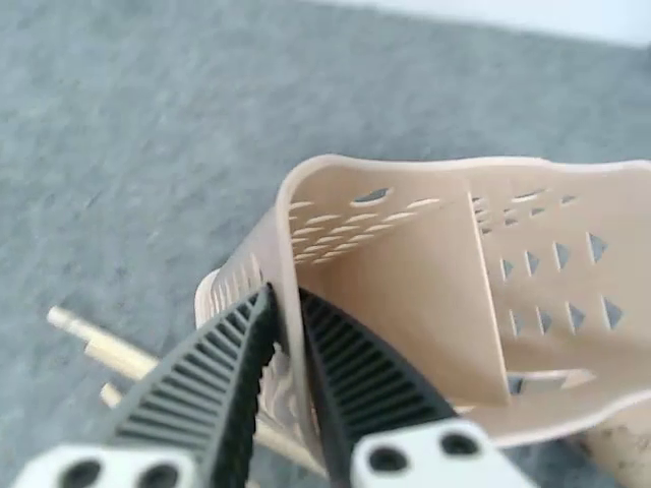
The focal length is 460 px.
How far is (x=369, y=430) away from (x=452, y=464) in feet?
0.053

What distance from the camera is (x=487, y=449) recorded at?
0.249 ft

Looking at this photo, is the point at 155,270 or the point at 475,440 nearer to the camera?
the point at 475,440

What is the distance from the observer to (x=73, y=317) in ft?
0.881

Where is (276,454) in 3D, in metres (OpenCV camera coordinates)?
(-0.028, 0.117, 0.269)

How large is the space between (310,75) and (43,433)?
29.2 centimetres

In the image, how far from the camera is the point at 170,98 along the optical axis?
324 millimetres

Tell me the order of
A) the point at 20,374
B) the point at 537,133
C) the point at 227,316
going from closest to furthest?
the point at 227,316
the point at 20,374
the point at 537,133

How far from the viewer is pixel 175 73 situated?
0.330 meters

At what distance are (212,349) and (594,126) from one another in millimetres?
417

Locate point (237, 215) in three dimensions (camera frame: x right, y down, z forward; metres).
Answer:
(-0.058, -0.027, 0.308)

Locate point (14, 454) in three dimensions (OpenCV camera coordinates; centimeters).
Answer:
(-16.4, 10.6, 24.2)

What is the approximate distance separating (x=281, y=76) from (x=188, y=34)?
0.242 ft

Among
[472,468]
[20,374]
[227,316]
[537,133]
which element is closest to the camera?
[472,468]

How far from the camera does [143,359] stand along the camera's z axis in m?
0.269

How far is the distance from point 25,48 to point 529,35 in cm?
40.9

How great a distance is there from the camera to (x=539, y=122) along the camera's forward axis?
0.390 metres

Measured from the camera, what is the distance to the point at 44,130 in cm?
29.8

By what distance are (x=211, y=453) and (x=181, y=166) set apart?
261 millimetres

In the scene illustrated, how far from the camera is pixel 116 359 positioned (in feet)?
0.873

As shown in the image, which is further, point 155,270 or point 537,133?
point 537,133

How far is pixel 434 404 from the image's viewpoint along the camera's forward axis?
88 mm

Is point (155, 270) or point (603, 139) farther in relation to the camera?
point (603, 139)
